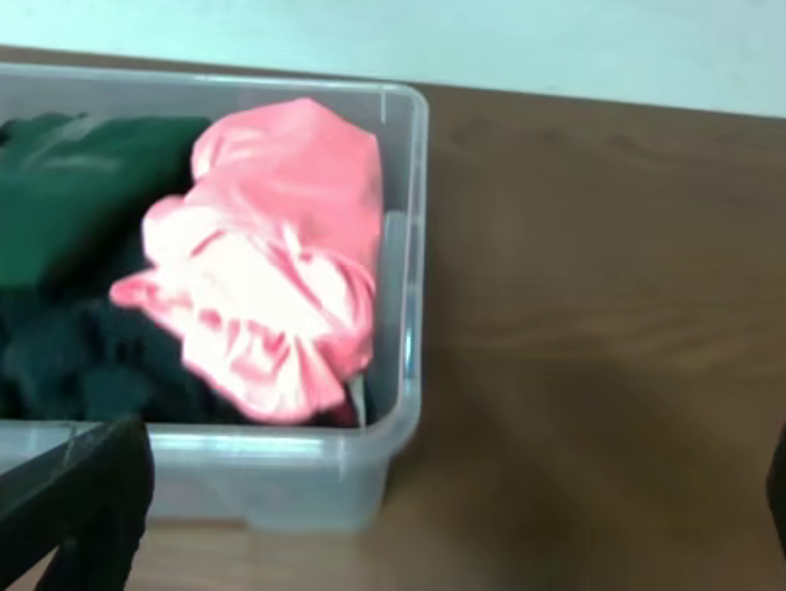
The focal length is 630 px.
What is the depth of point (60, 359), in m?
0.285
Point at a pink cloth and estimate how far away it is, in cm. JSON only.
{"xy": [256, 287], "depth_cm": 30.0}
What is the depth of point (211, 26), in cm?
66.5
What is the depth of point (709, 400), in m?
0.441
